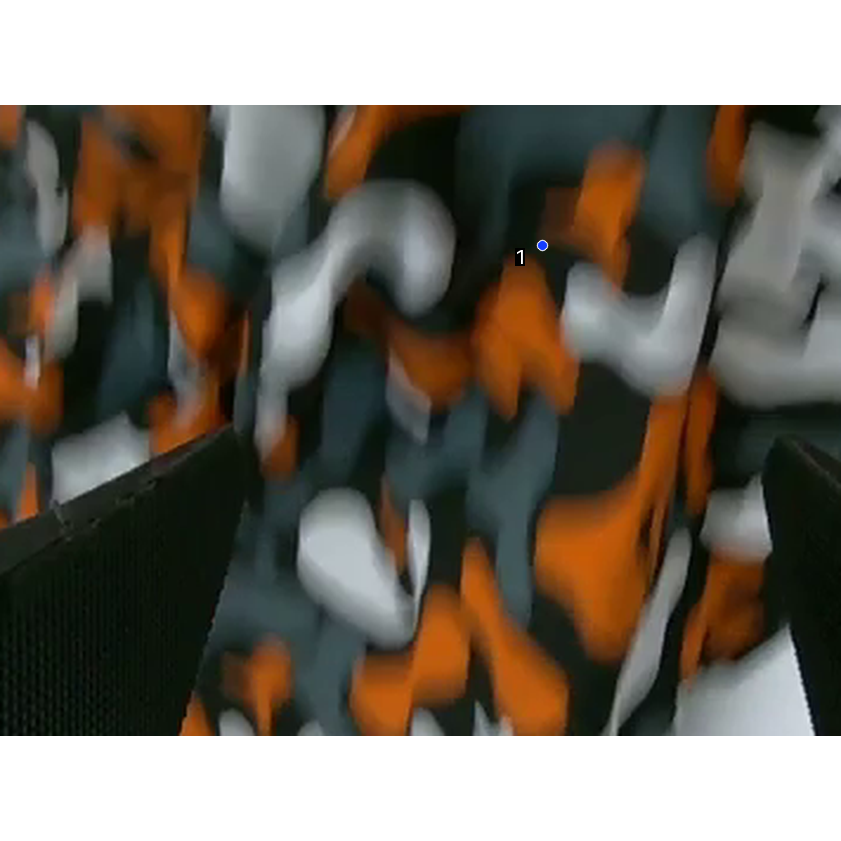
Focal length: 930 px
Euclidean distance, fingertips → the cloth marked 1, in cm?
9.3 centimetres.
